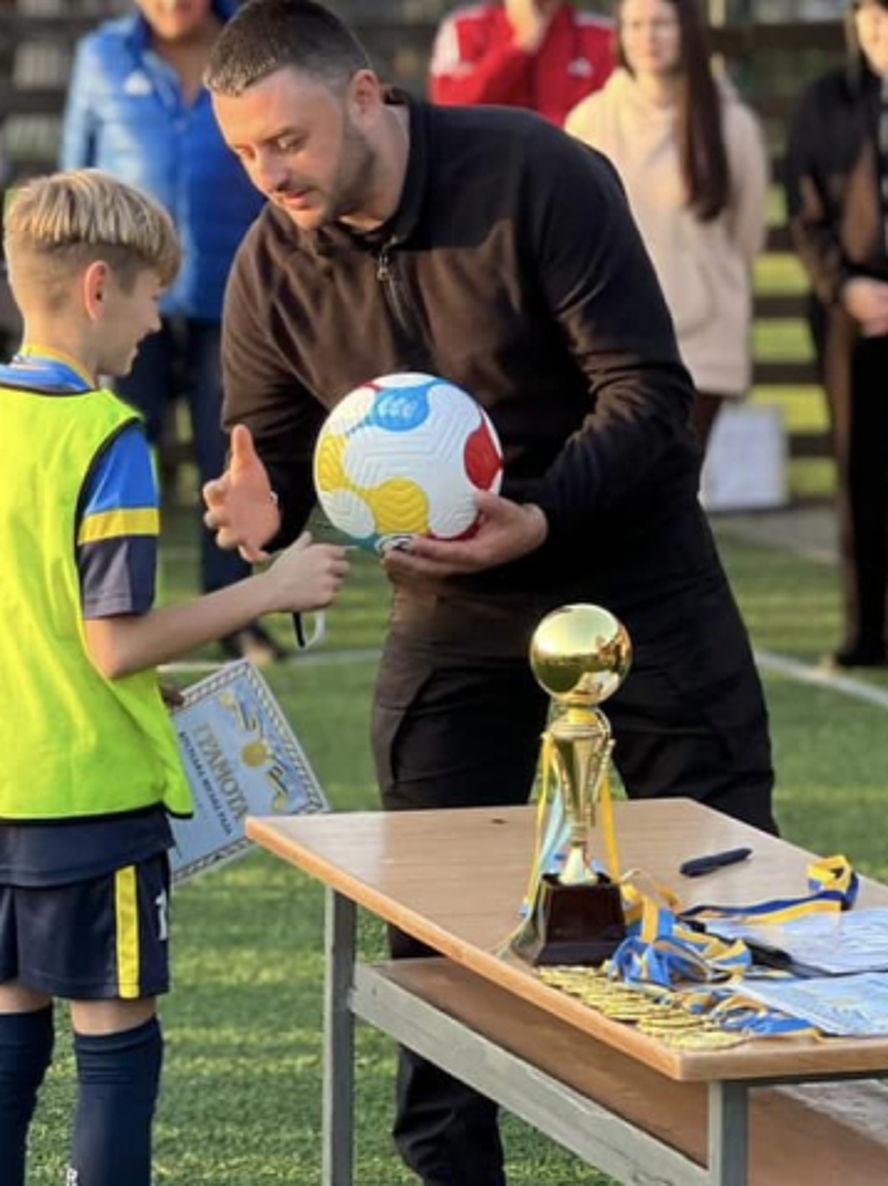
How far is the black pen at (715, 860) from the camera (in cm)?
429.5
